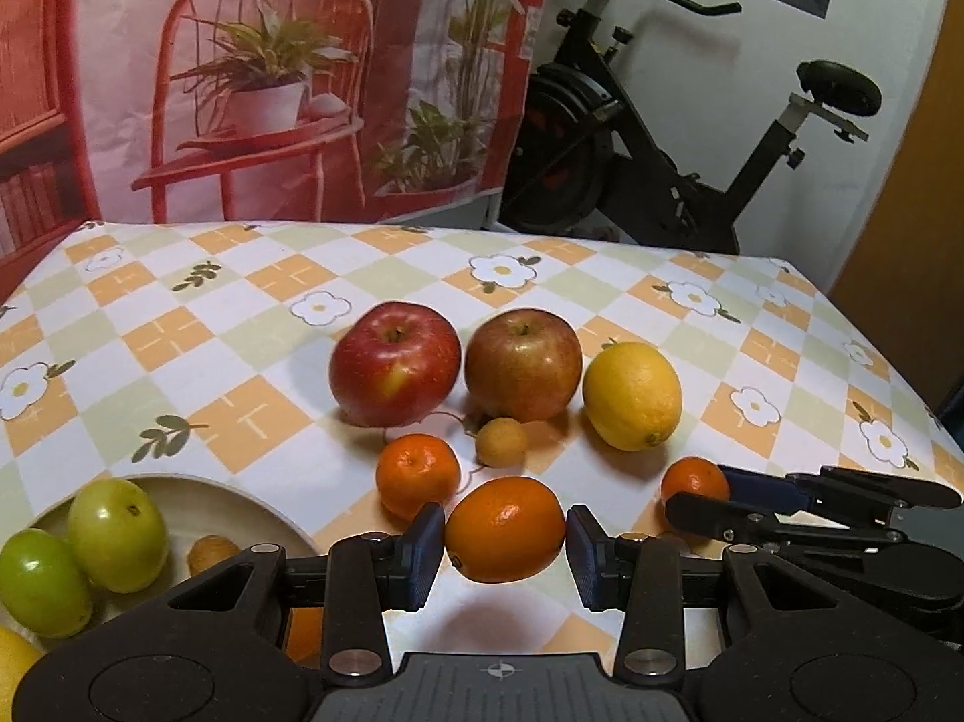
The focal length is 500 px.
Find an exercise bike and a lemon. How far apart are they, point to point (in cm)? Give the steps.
Exercise bike: pixel (566, 170), depth ≈ 126.9 cm
Lemon: pixel (633, 399), depth ≈ 25.2 cm
Gap across the image ≈ 63.2 cm
Depth gap = 126.9 − 25.2 = 101.7 cm
Straight-line distance = √(gap across the image² + depth gap²) = √(63.2² + 101.7²) = 119.7 cm
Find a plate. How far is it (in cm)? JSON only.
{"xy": [198, 507], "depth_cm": 18.7}
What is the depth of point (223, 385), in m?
0.27
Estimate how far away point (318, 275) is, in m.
0.36
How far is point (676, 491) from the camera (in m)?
0.23
